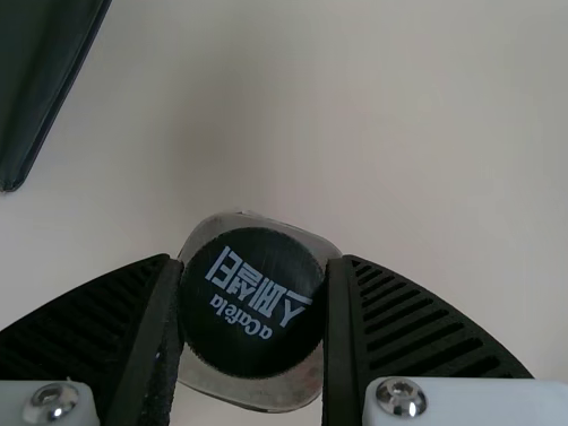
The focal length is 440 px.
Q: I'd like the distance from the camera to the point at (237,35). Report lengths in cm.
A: approx. 33.4 centimeters
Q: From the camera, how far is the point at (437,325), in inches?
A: approx. 3.6 inches
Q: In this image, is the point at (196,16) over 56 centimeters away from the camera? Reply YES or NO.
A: NO
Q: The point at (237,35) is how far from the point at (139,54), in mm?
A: approx. 74 millimeters
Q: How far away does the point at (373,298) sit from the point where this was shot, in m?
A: approx. 0.104 meters
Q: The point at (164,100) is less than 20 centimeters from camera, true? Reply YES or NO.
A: NO
